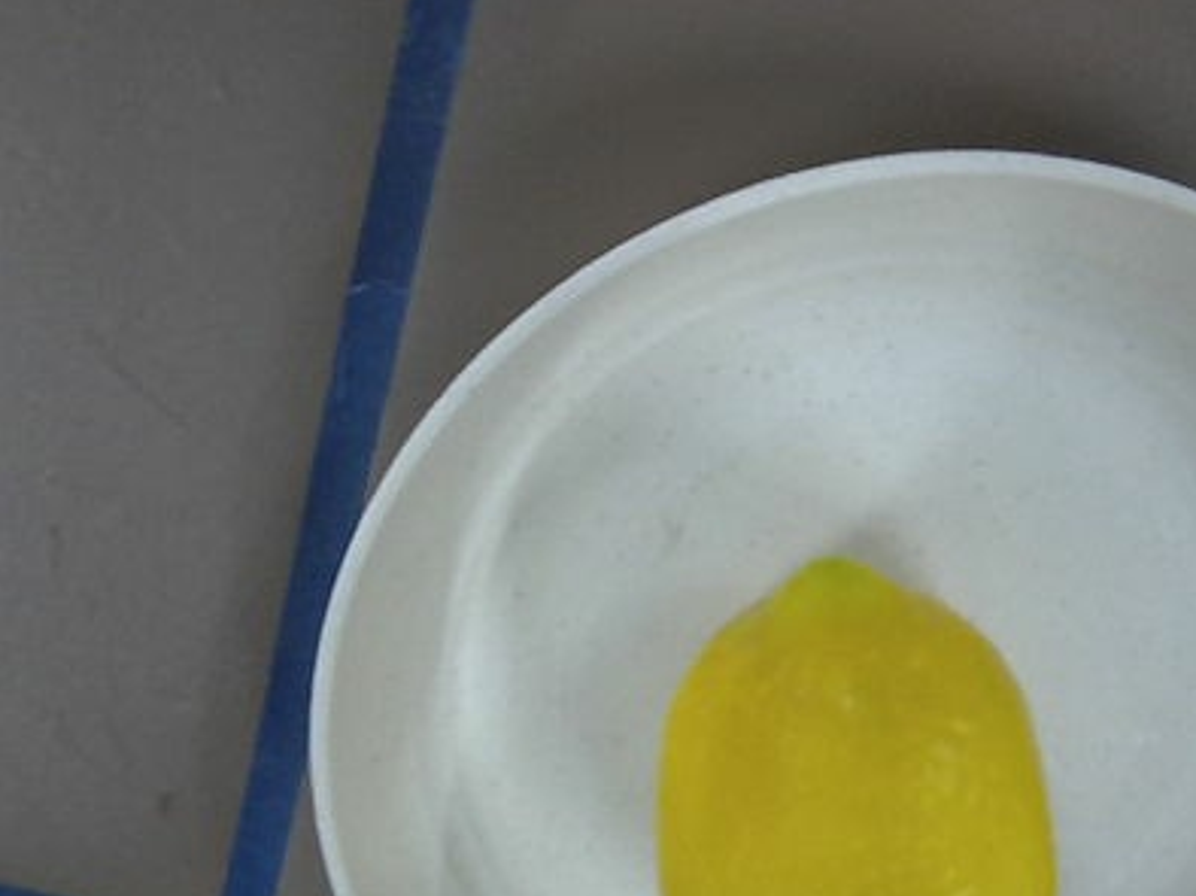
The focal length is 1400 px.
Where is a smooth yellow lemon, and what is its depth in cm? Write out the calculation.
Location: (857, 836)
Opposite edges: (660, 872), (1049, 807)
Apparent size = sqrt((1049 - 660)^2 + (872 - 807)^2) = 394 px
Real size ≈ 5.8 cm
Depth = focal length * real size / apparent size = 1400 * 5.8 / 394 = 20.6 cm
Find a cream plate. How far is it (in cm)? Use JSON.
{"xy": [566, 657], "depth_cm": 24.9}
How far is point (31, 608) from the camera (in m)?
0.251
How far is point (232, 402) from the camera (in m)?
0.239
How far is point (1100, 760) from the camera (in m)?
0.256
